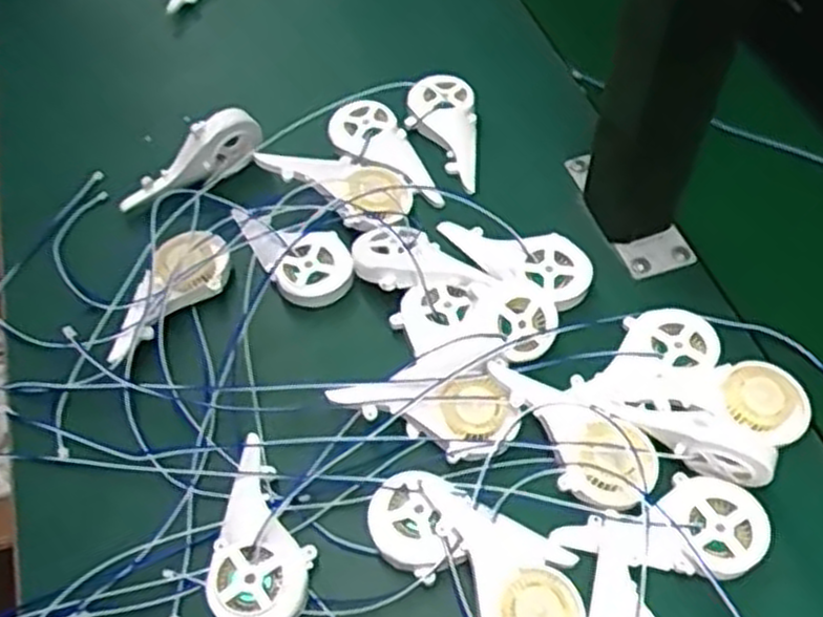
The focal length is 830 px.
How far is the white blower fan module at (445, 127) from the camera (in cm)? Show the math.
Endpoints: (466, 81), (466, 191)
Physical size ≈ 7.2 cm
Size in pixels = 191 − 81 = 110 px
Distance = focal length × physical size ÷ size in pixels = 830 × 7.2 ÷ 110 = 54.3 cm
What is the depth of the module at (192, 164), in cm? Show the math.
Endpoints: (118, 205), (262, 133)
Physical size ≈ 9.9 cm
Size in pixels = √((262 − 118)² + (205 − 133)²) = 161 px
Distance = focal length × physical size ÷ size in pixels = 830 × 9.9 ÷ 161 = 51.0 cm
